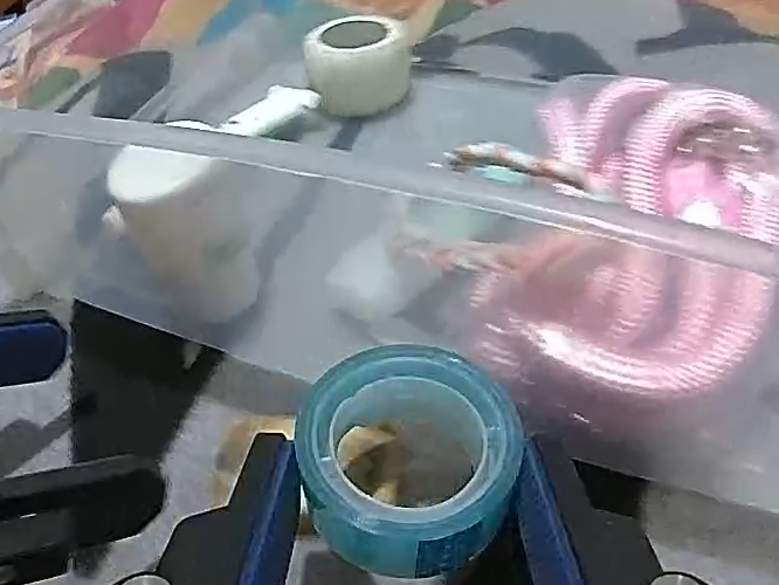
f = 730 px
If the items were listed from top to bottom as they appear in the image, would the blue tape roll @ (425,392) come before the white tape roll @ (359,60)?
No.
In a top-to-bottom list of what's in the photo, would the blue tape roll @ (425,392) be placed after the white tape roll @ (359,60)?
Yes.
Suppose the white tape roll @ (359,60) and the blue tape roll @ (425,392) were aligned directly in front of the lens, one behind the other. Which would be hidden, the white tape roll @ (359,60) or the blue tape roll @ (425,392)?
The white tape roll.
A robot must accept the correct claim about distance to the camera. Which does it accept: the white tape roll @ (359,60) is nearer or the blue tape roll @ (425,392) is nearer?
The blue tape roll is nearer.
